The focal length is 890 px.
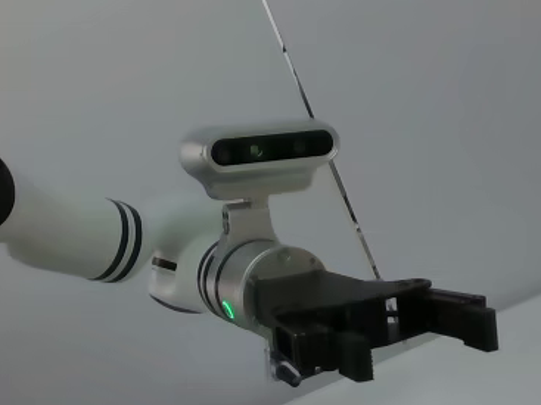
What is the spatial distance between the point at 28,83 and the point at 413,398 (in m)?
0.472

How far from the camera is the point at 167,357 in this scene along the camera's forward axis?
0.919 metres

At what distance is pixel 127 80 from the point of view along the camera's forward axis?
88.1cm

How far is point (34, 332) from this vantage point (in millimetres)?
908

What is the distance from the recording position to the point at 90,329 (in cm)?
91.1

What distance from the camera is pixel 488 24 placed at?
2.916ft

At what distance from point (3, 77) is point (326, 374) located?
1.428ft

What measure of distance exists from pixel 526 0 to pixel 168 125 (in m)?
0.375

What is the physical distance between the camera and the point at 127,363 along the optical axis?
36.13 inches

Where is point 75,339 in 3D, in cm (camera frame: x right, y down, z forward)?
(-19.8, 14.0, 91.2)

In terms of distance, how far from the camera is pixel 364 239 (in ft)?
3.002

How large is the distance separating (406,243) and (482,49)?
210mm

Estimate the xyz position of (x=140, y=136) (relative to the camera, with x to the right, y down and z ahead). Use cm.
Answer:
(-12.9, -6.6, 88.9)

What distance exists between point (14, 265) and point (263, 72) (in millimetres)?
315

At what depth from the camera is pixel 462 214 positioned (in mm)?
915

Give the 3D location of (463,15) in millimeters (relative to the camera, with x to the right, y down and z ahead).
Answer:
(191, -185, 886)

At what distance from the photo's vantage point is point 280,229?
0.910 m

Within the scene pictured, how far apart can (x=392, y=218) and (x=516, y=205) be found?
12.8cm
